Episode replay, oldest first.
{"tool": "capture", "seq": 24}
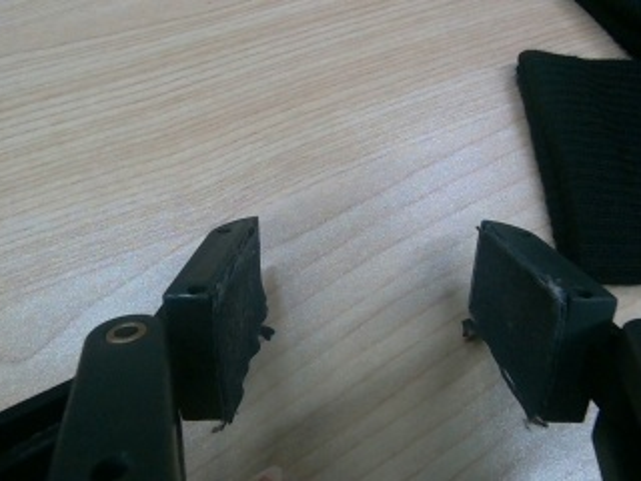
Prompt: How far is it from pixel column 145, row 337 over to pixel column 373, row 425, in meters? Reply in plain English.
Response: A string stretched from pixel column 145, row 337 to pixel column 373, row 425 would measure 0.057 metres.

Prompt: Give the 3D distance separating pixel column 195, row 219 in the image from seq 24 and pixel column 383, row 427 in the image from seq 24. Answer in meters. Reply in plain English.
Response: The direct distance between pixel column 195, row 219 in the image from seq 24 and pixel column 383, row 427 in the image from seq 24 works out to 0.071 metres.

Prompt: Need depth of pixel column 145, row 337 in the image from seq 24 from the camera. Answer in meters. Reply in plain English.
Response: From the look of it, pixel column 145, row 337 in the image from seq 24 is 0.065 metres from the camera.

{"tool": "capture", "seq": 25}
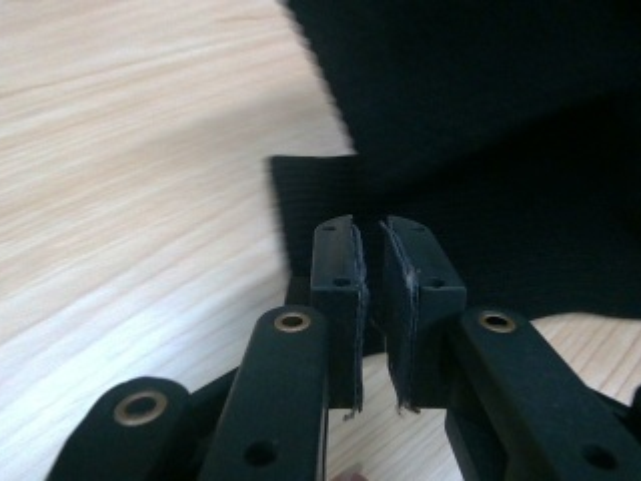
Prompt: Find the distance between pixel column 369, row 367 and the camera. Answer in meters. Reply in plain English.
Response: The camera sees pixel column 369, row 367 at a depth of 0.117 metres.

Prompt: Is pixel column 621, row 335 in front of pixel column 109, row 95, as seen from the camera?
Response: Yep.

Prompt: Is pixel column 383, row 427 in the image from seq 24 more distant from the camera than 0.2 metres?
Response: Nope.

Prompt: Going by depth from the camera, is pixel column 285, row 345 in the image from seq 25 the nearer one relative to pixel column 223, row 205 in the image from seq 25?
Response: Yep.

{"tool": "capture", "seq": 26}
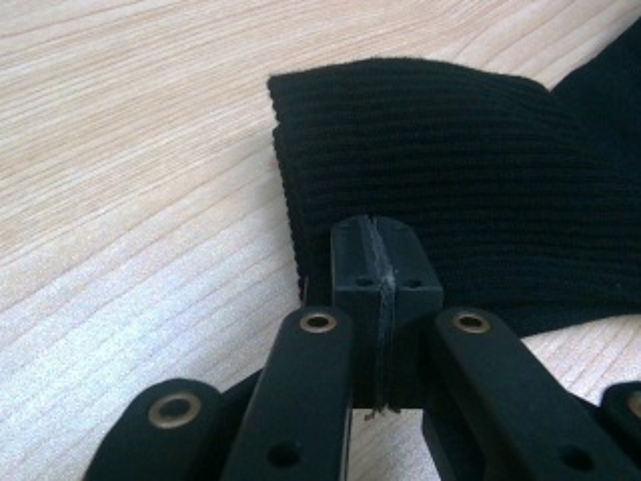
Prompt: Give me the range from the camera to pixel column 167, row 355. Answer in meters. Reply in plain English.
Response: The camera sees pixel column 167, row 355 at a depth of 0.109 metres.

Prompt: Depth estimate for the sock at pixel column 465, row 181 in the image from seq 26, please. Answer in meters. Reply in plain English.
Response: Seen from the camera, the sock at pixel column 465, row 181 in the image from seq 26 lies at a depth of 0.104 metres.

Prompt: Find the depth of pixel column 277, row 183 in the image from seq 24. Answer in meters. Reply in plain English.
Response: The camera depth at pixel column 277, row 183 in the image from seq 24 is 0.123 metres.

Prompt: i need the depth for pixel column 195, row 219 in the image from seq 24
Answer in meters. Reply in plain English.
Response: The estimated depth of pixel column 195, row 219 in the image from seq 24 from the camera is 0.119 metres.

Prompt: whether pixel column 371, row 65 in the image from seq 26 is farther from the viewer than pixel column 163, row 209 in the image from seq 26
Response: Nope.

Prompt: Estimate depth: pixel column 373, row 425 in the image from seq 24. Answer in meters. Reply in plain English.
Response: Pixel column 373, row 425 in the image from seq 24 has a depth from the camera of 0.097 metres.

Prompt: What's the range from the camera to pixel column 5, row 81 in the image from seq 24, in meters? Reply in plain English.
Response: Measured from the camera, pixel column 5, row 81 in the image from seq 24 is 0.139 metres away.

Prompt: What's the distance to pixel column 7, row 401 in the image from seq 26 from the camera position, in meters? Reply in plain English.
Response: The camera is separated from pixel column 7, row 401 in the image from seq 26 by 0.102 metres.

